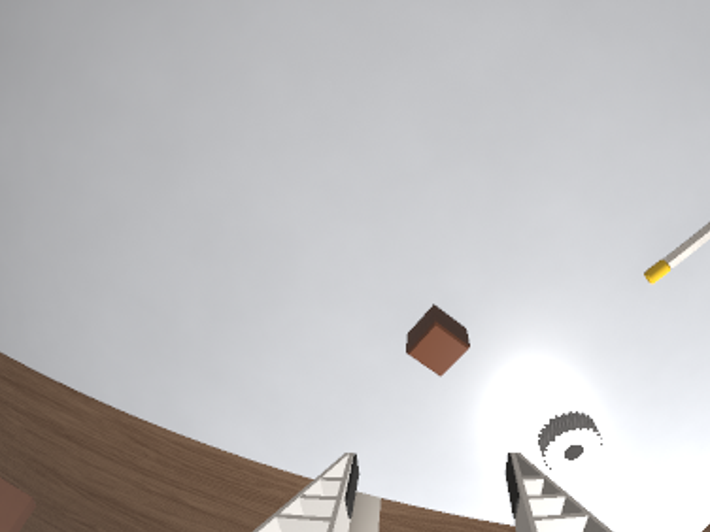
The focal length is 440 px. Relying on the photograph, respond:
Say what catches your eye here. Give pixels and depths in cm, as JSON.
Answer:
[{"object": "cube", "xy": [437, 340], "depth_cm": 20.1}, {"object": "gear", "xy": [567, 434], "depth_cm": 21.5}]

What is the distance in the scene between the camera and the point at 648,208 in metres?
0.186

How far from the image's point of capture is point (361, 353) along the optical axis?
0.234 metres

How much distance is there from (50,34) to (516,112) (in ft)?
0.856

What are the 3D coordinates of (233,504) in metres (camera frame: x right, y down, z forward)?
(-0.430, 0.769, 1.277)

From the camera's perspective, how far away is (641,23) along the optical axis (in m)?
0.157

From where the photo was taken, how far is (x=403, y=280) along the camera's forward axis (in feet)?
0.712

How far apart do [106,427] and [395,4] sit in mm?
1495

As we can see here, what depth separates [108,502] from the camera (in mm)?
1402

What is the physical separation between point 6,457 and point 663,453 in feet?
7.542

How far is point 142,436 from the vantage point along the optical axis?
1.225 m

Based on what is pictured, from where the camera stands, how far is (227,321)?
0.781 feet

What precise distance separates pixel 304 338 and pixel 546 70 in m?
0.181

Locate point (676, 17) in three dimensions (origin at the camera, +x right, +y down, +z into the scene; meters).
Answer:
(0.148, -0.130, 0.152)

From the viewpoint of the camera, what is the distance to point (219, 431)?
26.7 centimetres
